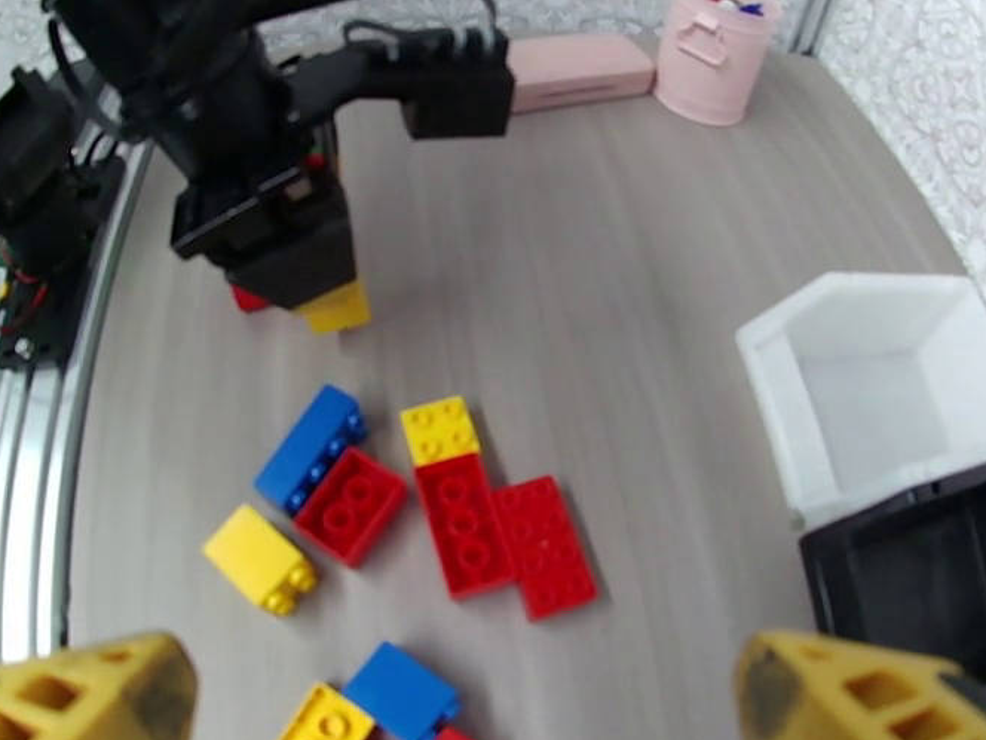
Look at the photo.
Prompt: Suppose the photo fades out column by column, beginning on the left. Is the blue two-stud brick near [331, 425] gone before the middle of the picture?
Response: yes

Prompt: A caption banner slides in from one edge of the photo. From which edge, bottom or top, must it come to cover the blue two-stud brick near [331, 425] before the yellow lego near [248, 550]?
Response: top

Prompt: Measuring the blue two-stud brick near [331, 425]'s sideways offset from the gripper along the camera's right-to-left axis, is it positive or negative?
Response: positive

